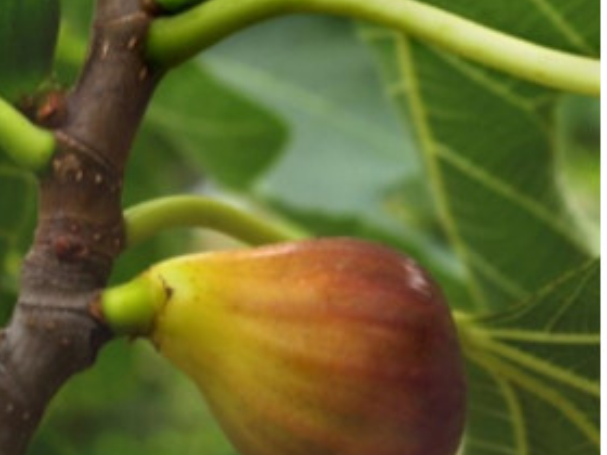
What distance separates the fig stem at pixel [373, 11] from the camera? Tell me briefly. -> Roughly 17.8 in.
